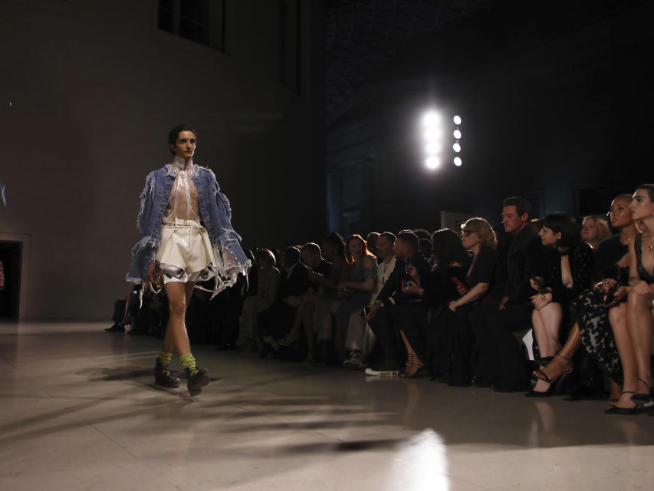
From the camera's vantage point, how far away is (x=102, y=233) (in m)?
14.9

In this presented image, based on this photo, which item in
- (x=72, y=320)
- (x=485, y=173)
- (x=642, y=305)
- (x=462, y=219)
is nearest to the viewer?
(x=642, y=305)

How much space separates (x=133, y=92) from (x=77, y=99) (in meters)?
1.43

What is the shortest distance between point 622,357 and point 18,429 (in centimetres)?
354

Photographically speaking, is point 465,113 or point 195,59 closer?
point 195,59

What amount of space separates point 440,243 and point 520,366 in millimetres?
1419

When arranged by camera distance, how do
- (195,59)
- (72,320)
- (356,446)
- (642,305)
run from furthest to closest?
(195,59) > (72,320) > (642,305) > (356,446)

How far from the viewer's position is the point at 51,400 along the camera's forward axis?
4.08 metres

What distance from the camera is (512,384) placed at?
15.7 ft

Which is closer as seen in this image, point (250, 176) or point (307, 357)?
point (307, 357)

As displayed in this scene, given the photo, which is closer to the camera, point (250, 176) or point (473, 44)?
point (250, 176)

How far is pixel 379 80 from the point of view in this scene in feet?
104

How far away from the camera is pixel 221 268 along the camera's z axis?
4721 millimetres

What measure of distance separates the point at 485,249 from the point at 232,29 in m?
14.4

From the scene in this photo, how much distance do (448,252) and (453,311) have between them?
636 millimetres

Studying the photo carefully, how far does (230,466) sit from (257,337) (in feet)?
16.5

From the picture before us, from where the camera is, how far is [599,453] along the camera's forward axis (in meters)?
2.81

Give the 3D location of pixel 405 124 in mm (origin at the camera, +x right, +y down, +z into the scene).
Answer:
(3536, -5465, 28483)

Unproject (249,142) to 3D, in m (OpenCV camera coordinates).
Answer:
(-2.24, -2.98, 18.06)

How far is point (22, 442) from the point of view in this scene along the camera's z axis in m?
2.89

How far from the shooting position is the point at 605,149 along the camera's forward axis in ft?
61.0

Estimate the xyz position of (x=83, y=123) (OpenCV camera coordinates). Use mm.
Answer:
(-5775, -2887, 14772)

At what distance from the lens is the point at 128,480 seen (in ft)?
7.54
